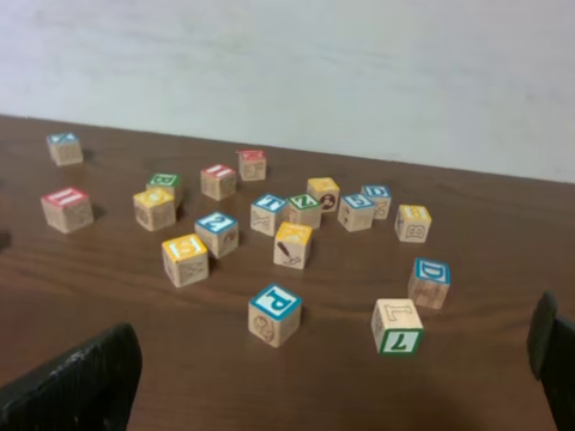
### How far are the gripper fingertips from the blue-faced cube located at (277, 304)? (in millimetres) No need to be exact. Answer in a sentence.
The distance from the fingertips to the blue-faced cube located at (277, 304) is 205 millimetres.

